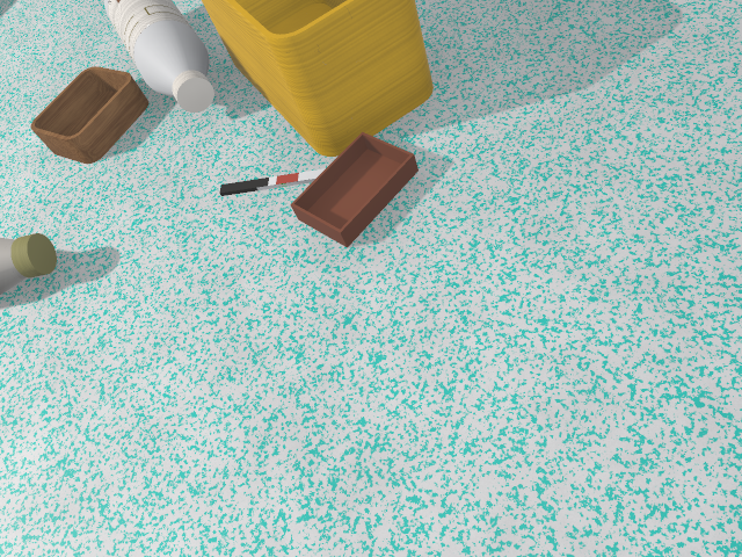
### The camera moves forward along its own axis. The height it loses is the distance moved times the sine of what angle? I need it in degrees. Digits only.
53

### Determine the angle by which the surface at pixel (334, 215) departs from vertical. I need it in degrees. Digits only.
90

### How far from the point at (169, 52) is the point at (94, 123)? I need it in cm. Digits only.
9

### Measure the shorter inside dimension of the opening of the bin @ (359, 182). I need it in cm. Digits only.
4

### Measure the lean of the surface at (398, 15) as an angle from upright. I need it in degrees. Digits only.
0

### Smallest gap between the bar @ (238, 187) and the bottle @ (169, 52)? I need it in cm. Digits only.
8

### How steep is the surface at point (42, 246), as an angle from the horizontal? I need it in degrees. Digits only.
90

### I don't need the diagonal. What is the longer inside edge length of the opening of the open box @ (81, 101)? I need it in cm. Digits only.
8

